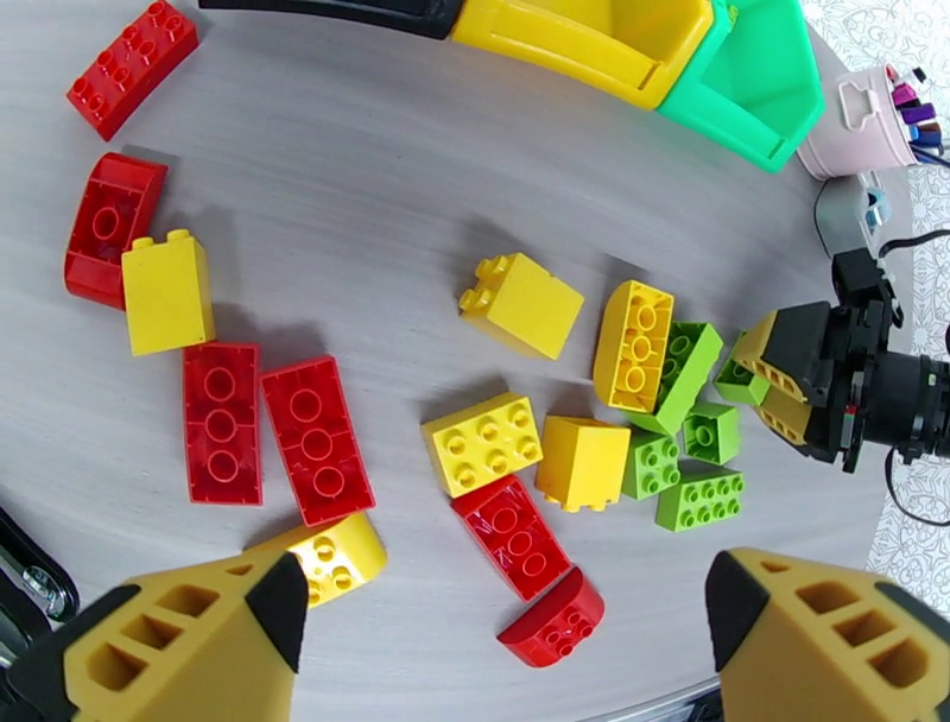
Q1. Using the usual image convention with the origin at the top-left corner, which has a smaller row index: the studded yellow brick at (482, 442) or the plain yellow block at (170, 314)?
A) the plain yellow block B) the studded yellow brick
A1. A

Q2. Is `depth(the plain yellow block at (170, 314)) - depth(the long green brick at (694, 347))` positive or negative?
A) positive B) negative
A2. B

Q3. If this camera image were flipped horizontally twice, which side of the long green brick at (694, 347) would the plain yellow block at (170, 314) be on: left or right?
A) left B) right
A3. A

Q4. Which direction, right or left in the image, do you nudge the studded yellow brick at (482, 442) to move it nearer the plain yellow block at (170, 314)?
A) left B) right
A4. A

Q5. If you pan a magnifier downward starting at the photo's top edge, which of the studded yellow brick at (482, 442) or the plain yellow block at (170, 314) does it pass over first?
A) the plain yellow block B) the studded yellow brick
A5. A

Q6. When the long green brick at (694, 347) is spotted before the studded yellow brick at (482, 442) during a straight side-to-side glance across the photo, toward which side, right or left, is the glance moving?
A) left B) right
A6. A

